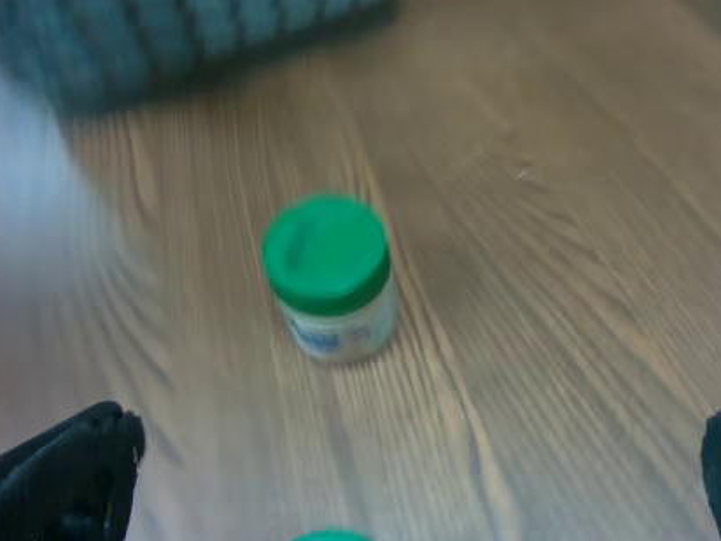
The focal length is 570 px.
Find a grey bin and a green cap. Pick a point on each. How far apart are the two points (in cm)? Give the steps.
Grey bin: at (116, 4), depth ≈ 40.9 cm
Green cap: at (326, 254), depth ≈ 29.1 cm
Gap in the image plane ≈ 24.8 cm
Depth gap = 40.9 - 29.1 = 11.8 cm
Distance = √(gap in the image plane² + depth gap²) = √(24.8² + 11.8²) = 27.5 cm
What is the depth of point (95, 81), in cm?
44.3
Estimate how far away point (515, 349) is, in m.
0.349
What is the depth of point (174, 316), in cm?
36.5
